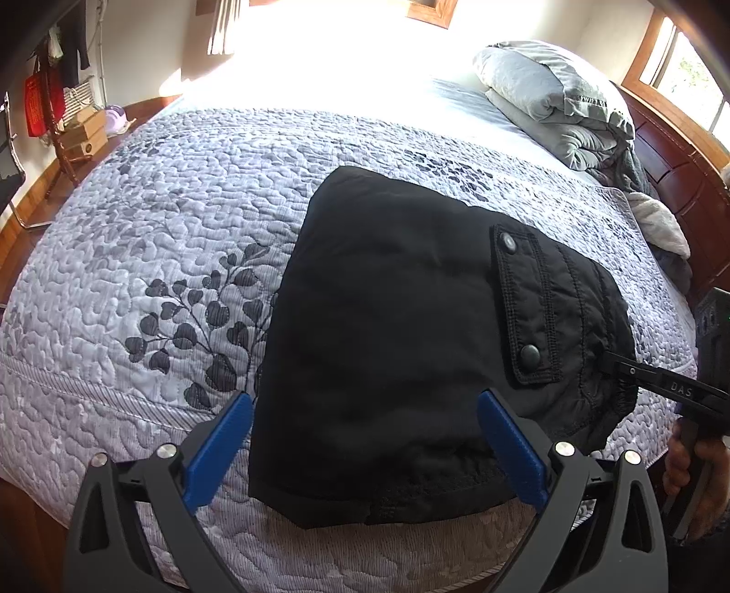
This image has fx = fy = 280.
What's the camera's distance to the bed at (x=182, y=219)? About 25.6cm.
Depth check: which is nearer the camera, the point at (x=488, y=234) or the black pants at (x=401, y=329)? The black pants at (x=401, y=329).
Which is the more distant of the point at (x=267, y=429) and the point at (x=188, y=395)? The point at (x=188, y=395).
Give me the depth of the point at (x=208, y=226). About 25.9cm.
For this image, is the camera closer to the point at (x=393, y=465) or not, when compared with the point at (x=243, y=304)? Yes.
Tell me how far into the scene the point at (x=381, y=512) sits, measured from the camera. About 12.7cm.
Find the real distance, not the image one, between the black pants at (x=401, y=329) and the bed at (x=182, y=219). About 27.3cm.
